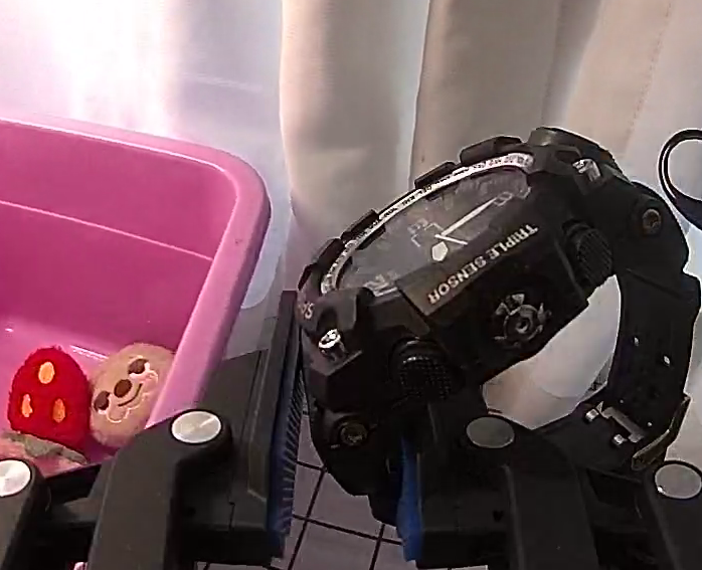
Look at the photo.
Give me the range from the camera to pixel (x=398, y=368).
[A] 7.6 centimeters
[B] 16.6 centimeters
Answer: [A]
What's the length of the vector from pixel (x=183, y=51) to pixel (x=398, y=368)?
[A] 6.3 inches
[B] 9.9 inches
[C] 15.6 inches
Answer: [B]
